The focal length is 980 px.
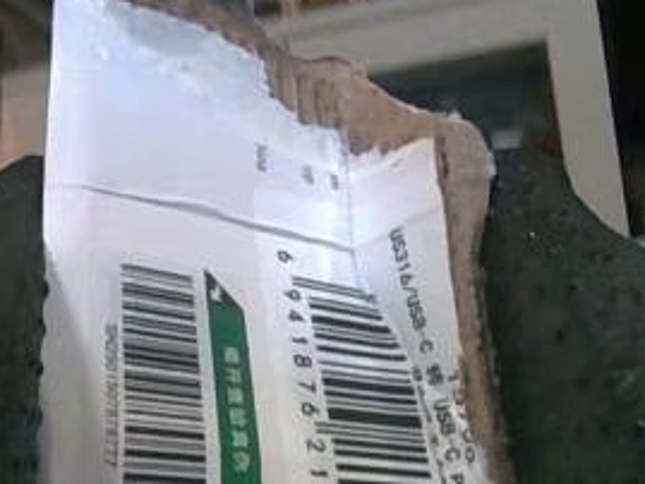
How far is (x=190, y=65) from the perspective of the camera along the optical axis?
0.370 feet

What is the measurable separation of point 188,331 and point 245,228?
0.017 m

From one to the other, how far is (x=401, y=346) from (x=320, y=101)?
0.037 m

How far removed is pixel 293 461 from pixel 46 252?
0.028m

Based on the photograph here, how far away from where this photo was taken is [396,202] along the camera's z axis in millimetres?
106

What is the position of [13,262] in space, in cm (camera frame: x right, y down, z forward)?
(-2.6, 0.2, 8.1)

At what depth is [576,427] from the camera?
0.076 m

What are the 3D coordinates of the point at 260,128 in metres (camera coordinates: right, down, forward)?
(-0.007, -0.013, 0.114)

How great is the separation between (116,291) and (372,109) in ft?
0.150

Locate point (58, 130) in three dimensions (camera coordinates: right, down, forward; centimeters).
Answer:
(-2.8, -1.2, 10.0)

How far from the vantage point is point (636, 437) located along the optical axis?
68 mm

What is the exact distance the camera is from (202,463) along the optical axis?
0.083 meters

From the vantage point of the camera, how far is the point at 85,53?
10.6cm

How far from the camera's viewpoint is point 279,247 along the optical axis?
104mm

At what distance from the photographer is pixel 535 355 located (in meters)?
0.083

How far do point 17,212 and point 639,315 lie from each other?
0.054 m

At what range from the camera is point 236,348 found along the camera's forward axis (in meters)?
0.093
